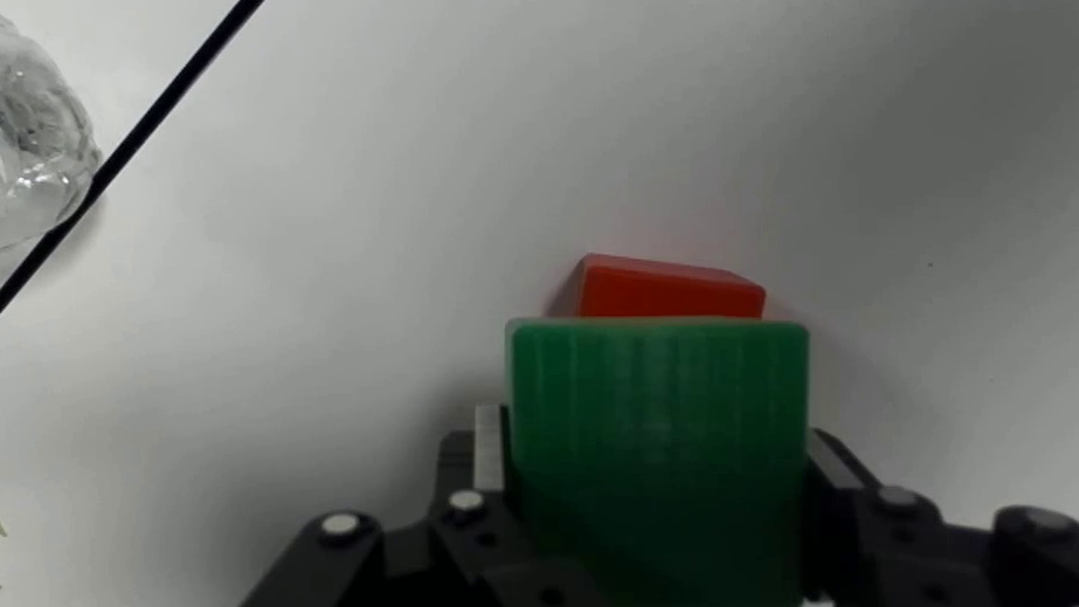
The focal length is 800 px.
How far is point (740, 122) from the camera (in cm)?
25.7
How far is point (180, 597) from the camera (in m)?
0.318
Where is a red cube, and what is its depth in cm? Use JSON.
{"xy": [671, 289], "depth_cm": 22.2}
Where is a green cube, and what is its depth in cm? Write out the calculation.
Position in the image: (658, 497)
Edge pixels: (511, 466), (807, 466)
Apparent size = 807 - 511 = 296 px
Physical size ≈ 5.1 cm
Distance from the camera = focal length * physical size / apparent size = 800 * 5.1 / 296 = 13.8 cm
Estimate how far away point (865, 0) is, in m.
0.246
